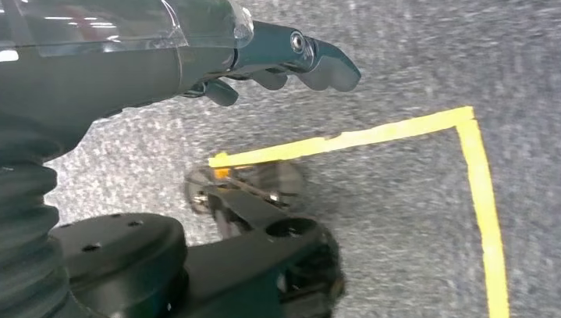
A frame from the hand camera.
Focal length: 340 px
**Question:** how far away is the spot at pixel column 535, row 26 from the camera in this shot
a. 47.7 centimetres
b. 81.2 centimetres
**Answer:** a

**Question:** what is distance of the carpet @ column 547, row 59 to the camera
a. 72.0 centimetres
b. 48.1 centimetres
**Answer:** b

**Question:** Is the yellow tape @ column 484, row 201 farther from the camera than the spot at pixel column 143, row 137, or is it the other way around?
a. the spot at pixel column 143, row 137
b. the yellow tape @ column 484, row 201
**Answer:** a

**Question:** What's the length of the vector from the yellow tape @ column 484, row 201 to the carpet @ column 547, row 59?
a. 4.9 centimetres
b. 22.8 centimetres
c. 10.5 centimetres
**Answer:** b

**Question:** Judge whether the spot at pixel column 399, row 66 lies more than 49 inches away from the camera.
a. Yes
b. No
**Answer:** b

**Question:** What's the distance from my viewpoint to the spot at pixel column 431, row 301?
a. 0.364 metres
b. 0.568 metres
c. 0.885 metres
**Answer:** b

